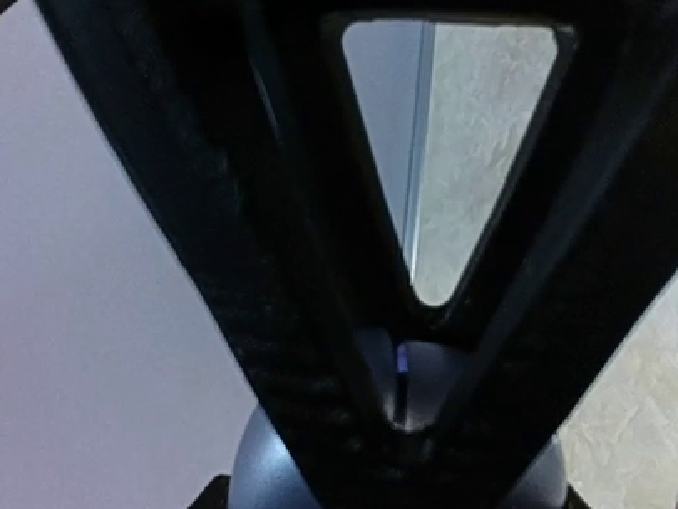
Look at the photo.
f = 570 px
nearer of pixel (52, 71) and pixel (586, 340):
Pixel (586, 340).
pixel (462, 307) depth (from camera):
3.2 inches.
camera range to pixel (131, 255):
19.6 inches.
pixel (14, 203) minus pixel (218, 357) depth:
-3.9 inches.
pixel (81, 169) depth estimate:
18.5 inches.
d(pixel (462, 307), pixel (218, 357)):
19.3 inches.
